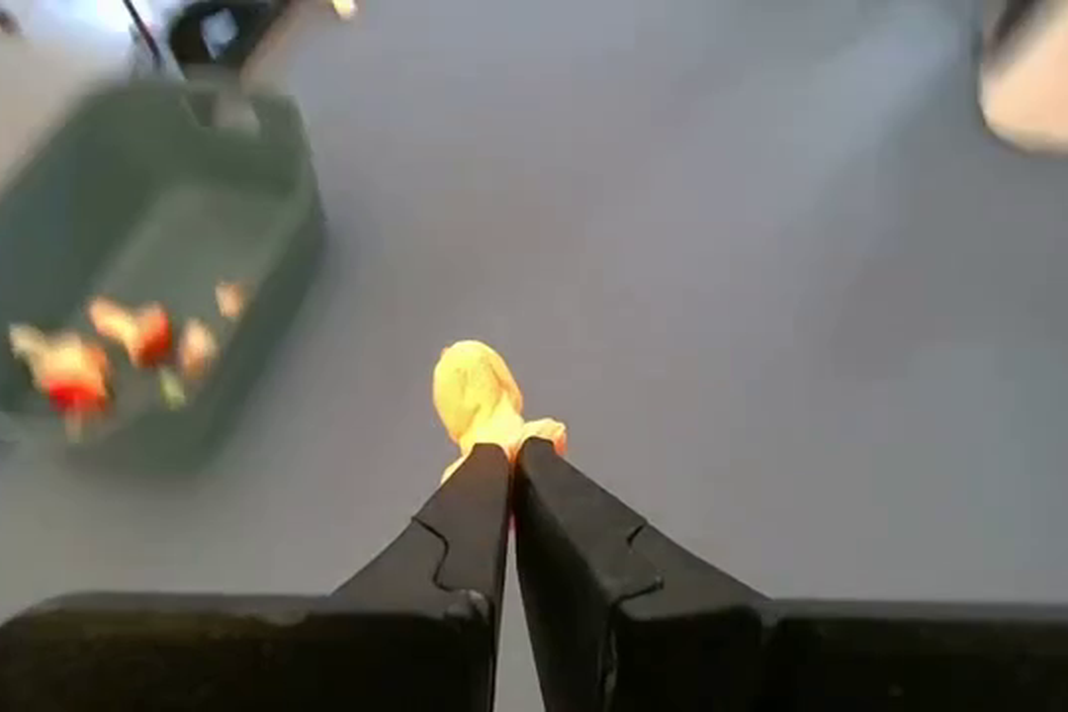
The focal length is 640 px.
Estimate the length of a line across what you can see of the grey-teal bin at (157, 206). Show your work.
Actual size ≈ 15.3 cm
Edge pixels: (5, 188), (266, 353)
Size in the image = √((266 - 5)² + (353 - 188)²) = 309 px
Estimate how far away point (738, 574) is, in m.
0.25
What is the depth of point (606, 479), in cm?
28.0
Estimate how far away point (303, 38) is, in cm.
47.3
